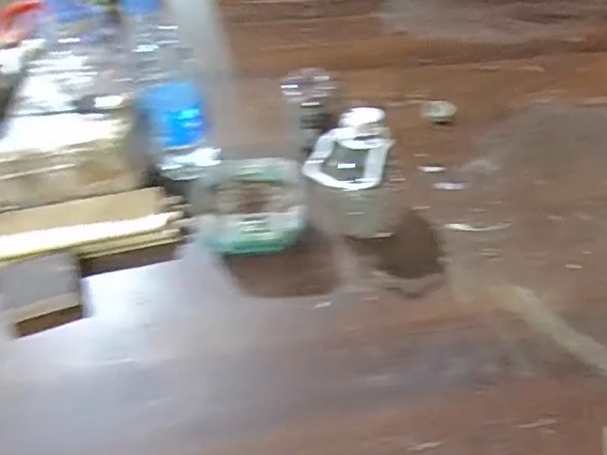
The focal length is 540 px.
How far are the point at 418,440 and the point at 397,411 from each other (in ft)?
0.099

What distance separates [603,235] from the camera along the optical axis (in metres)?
0.557

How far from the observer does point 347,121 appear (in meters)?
0.518

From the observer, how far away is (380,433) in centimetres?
47.4

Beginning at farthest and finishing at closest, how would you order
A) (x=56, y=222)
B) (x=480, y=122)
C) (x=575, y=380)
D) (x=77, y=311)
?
(x=480, y=122) > (x=56, y=222) > (x=77, y=311) > (x=575, y=380)

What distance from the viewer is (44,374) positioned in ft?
1.642

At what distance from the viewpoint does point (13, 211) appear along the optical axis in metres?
0.580

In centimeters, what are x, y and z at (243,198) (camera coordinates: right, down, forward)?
(-6.1, -3.0, 56.3)

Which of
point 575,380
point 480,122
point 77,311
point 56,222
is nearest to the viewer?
point 575,380

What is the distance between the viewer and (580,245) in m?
0.559

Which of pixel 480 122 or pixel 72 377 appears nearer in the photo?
pixel 72 377

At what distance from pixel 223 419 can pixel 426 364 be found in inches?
7.42

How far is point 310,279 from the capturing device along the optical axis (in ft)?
1.795

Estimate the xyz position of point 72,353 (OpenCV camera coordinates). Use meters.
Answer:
(-0.211, 0.115, 0.512)

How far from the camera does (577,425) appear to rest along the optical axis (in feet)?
1.476

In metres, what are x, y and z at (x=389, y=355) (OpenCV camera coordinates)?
(0.081, 0.120, 0.505)

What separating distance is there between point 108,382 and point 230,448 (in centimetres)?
12.3

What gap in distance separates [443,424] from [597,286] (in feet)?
0.742

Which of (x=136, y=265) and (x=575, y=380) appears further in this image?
(x=136, y=265)

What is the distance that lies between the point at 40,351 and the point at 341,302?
0.280 metres

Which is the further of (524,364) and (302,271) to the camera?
(302,271)

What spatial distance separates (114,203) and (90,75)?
0.139m

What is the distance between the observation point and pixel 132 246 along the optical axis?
0.564m
